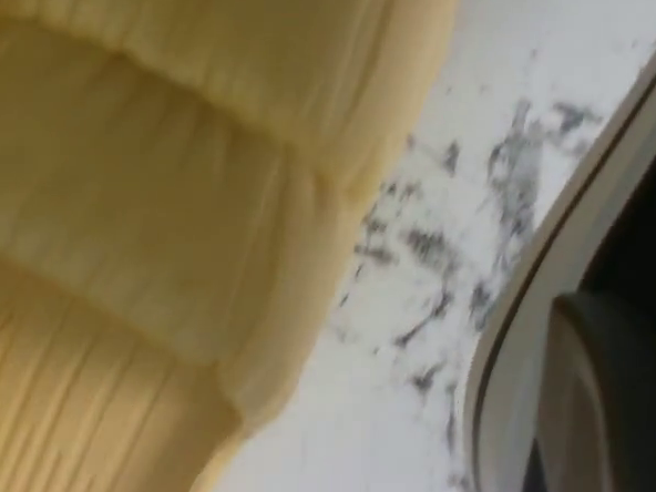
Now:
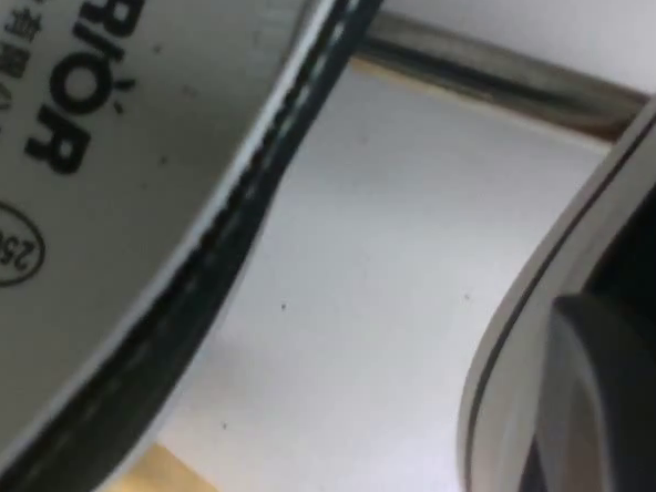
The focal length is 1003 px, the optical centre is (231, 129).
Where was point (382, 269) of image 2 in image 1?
out of view
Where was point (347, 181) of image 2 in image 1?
out of view
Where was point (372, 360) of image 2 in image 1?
out of view
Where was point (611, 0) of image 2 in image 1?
out of view
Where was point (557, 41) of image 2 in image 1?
out of view
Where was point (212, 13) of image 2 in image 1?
out of view
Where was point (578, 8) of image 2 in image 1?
out of view
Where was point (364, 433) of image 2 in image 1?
out of view
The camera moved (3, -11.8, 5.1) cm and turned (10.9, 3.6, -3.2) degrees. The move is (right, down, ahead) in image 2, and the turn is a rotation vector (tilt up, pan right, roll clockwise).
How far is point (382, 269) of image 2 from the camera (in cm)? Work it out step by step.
Same point in image 1: out of view, so can't triangulate
Estimated depth ~ 21.9 cm
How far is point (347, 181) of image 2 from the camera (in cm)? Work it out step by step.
Same point in image 1: out of view, so can't triangulate
Estimated depth ~ 22.1 cm
